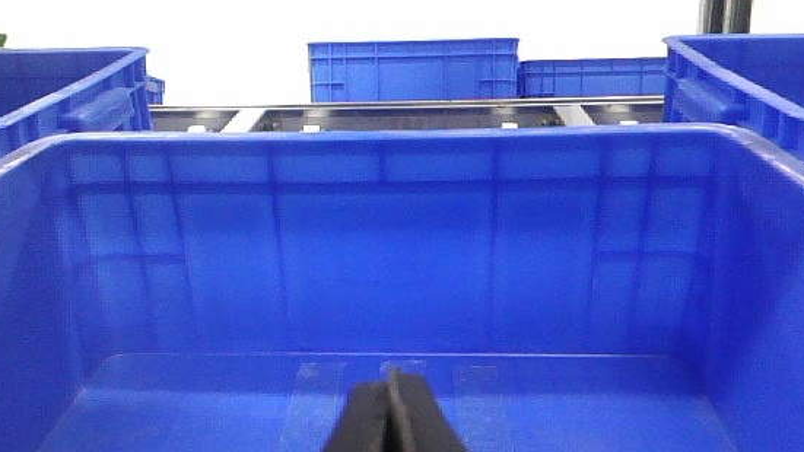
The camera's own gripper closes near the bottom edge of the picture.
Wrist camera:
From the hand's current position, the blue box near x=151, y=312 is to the left.
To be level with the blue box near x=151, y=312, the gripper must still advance 13.3 inches.
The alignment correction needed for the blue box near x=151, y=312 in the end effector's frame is 6.0 inches left and 5.7 inches down.
